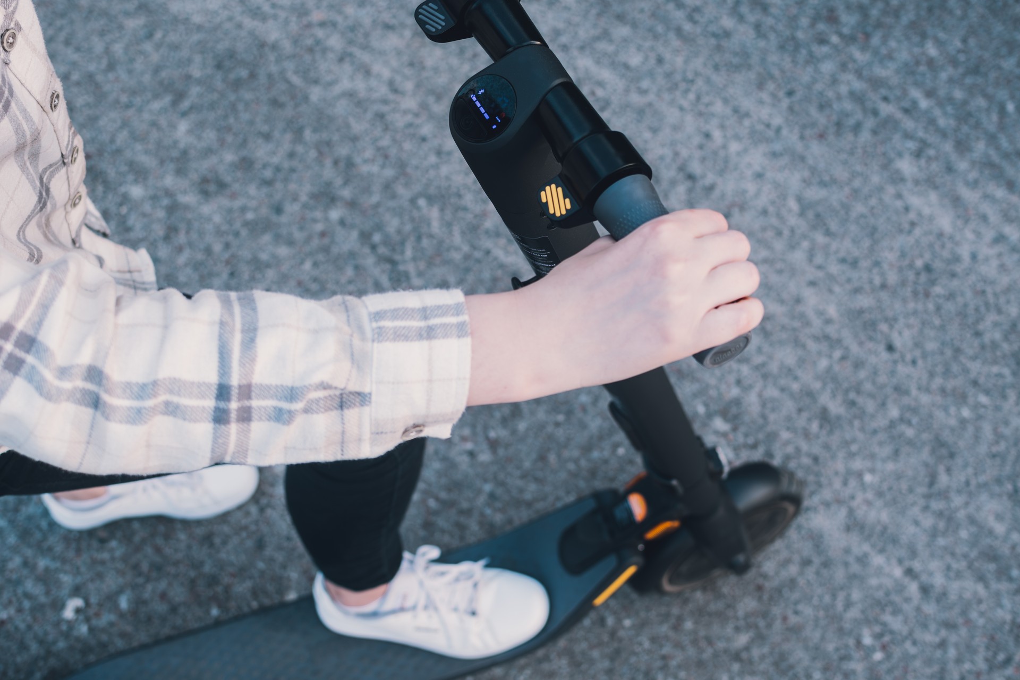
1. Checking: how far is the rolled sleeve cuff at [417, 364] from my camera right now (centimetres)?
60.6 cm
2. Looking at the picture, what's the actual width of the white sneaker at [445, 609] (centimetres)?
11.4 cm
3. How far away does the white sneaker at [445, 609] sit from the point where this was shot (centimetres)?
99.7 cm
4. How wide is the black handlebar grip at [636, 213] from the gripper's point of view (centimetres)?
3.7 cm
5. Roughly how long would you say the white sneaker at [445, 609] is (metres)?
0.247 m
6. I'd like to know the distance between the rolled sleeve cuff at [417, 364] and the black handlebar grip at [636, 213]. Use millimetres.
171 mm
